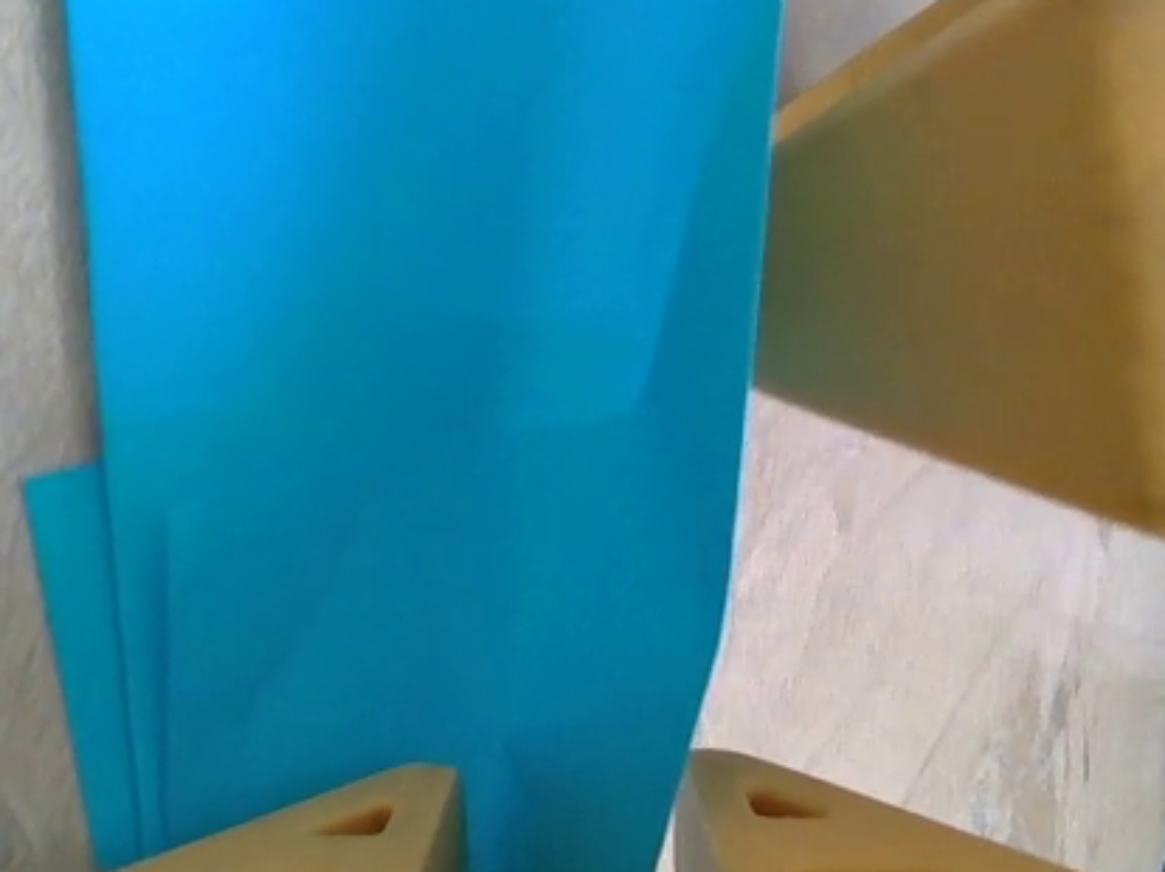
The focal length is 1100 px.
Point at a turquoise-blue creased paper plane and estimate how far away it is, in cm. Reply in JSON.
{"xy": [423, 1], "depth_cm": 9.4}
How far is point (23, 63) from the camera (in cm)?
7.5
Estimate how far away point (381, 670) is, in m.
0.095
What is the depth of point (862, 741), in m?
0.173
